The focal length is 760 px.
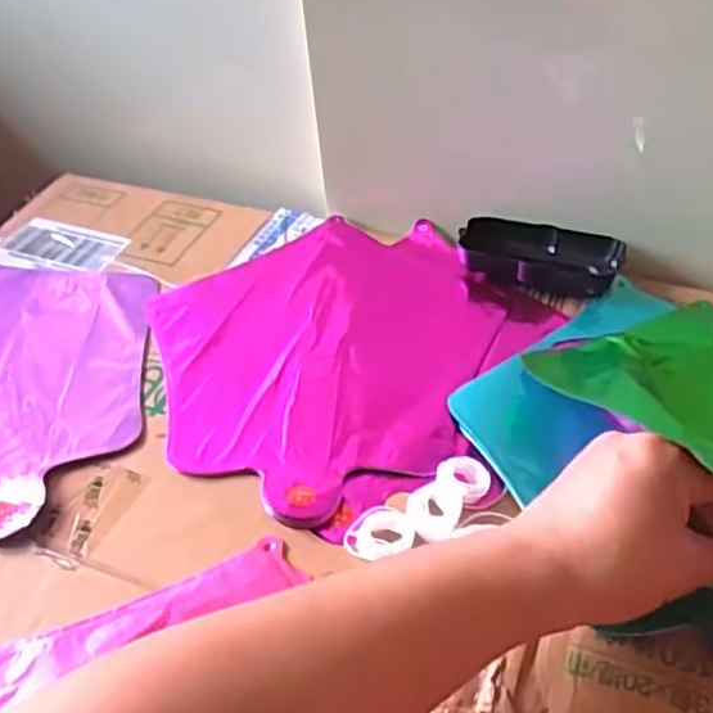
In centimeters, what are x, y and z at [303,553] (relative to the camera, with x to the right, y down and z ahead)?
(-2.8, 10.3, 39.8)

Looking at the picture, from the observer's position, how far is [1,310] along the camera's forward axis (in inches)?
22.35

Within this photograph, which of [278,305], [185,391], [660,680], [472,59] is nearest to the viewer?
[660,680]

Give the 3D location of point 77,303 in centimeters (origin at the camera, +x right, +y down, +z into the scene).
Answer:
(-20.4, -3.8, 55.8)

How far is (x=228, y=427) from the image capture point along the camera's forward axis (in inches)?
18.02

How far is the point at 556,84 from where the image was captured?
2.401 feet

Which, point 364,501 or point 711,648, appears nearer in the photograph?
point 711,648

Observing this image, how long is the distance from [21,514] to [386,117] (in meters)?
0.448

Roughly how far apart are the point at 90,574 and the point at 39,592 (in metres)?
0.026

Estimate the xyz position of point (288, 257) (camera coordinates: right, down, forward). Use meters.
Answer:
(-0.052, -0.075, 0.584)

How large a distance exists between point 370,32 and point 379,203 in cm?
14.4

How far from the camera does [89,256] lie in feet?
1.993

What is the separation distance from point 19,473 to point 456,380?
26.5 centimetres

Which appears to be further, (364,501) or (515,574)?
(364,501)

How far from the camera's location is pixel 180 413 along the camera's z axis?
469mm

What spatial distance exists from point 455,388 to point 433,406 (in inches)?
0.85

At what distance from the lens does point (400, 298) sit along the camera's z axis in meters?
0.545

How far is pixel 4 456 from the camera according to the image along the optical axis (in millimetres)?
449

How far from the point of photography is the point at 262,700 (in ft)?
0.742

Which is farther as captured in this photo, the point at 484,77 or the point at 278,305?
the point at 484,77

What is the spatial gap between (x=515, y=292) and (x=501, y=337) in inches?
1.90

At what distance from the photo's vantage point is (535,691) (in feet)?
1.106

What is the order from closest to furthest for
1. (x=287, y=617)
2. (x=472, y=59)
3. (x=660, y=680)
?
(x=287, y=617) < (x=660, y=680) < (x=472, y=59)
